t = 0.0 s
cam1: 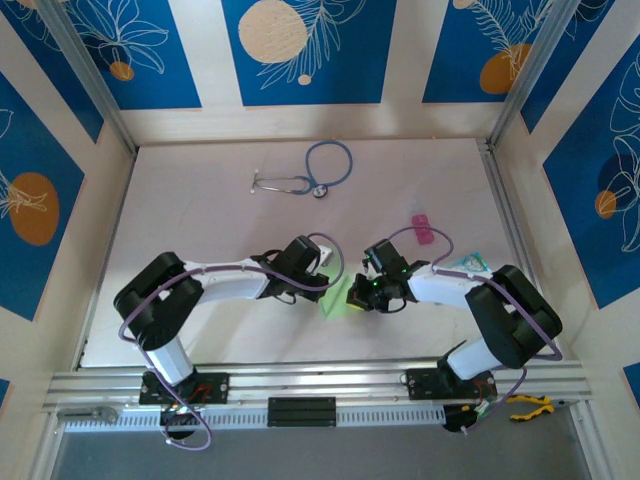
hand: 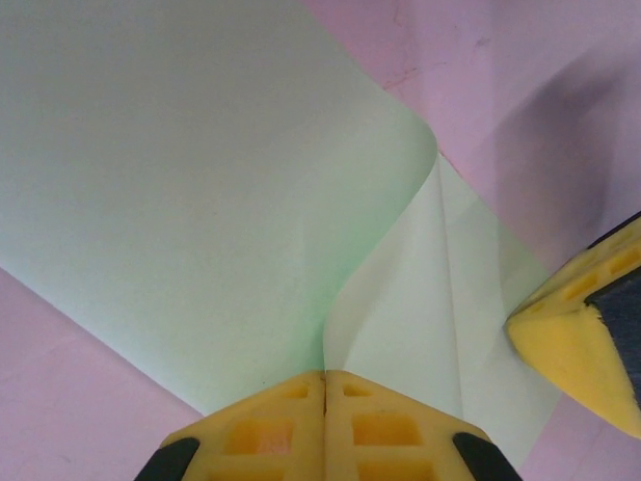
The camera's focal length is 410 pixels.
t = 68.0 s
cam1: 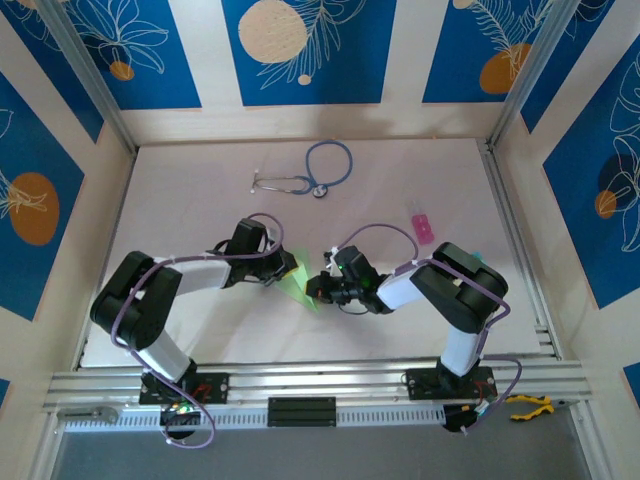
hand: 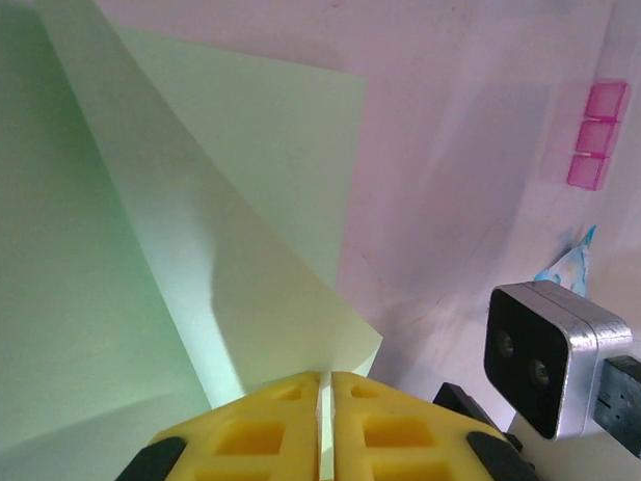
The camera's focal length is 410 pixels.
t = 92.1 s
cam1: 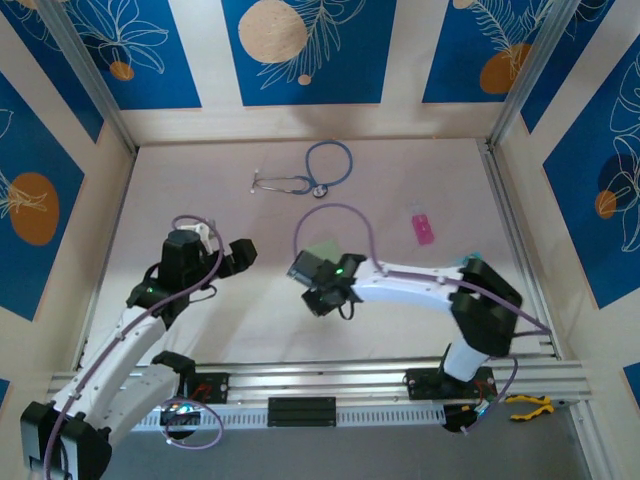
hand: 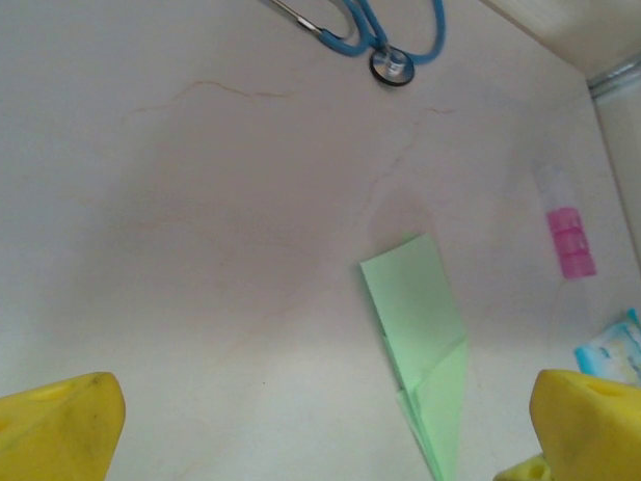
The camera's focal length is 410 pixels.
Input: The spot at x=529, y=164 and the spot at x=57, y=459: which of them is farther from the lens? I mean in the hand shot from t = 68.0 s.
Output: the spot at x=529, y=164
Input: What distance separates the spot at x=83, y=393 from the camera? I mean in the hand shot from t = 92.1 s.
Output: 3.2 inches
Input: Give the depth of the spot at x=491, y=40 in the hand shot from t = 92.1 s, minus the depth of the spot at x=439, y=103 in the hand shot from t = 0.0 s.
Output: 17.0 inches
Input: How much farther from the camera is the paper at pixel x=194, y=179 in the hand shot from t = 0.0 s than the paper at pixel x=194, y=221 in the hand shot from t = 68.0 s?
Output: 0.9 inches
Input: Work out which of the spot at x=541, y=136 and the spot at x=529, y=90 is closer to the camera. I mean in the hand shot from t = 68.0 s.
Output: the spot at x=529, y=90
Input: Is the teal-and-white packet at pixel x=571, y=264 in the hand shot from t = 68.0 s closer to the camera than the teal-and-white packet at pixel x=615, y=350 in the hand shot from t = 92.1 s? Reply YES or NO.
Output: YES
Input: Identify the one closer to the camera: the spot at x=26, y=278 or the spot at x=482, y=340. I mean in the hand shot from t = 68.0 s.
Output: the spot at x=26, y=278
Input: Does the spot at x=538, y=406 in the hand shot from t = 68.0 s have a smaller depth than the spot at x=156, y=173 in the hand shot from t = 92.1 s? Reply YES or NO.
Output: YES
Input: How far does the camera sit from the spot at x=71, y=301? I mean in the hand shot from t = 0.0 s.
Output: 3.6 inches
